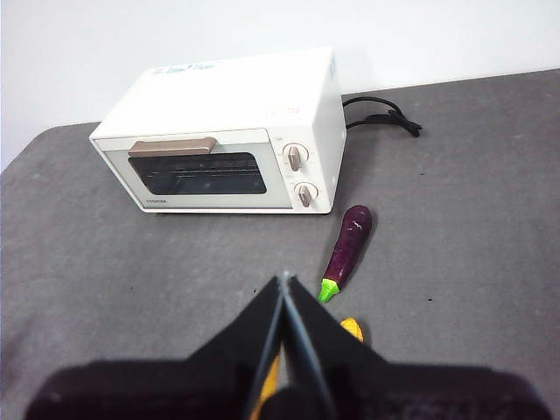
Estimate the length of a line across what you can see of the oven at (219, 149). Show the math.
Actual span ≈ 26.4 cm
Endpoints: (209, 62), (227, 212)
Span in pixels = √((227 − 209)² + (212 − 62)²) = 151 px
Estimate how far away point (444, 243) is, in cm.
57.6
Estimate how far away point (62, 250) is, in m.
0.749
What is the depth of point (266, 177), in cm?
59.9
